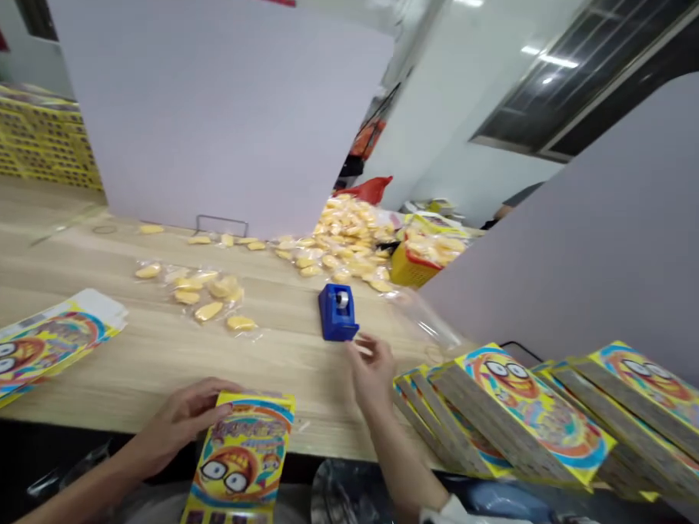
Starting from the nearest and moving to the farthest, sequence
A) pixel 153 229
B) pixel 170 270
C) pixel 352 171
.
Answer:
1. pixel 170 270
2. pixel 153 229
3. pixel 352 171

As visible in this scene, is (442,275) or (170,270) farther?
(442,275)

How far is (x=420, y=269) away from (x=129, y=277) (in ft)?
2.282

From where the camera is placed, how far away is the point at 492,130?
2.110 m

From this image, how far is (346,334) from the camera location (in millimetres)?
474

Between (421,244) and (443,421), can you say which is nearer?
(443,421)

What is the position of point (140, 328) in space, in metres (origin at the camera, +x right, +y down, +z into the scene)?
(-0.364, 0.157, 0.353)

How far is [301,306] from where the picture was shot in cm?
56.4

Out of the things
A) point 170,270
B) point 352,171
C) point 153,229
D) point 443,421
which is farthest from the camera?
point 352,171

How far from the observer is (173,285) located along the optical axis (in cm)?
42.7

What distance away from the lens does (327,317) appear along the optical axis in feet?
1.673

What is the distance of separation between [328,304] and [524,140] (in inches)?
104.16

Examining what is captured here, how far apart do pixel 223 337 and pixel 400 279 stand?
0.515 metres

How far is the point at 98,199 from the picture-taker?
23.80 inches

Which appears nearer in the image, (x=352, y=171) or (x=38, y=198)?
(x=38, y=198)

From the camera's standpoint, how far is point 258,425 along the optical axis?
0.938 feet

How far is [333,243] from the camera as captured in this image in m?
0.768

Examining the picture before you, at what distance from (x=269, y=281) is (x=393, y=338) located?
337 millimetres

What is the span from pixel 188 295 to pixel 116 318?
127mm

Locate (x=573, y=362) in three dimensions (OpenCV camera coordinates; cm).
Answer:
(28.5, 17.5, 39.9)

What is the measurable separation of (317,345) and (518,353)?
16.25 inches

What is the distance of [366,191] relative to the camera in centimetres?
131.0

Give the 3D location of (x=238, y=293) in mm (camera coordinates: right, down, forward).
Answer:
(-243, 92, 492)
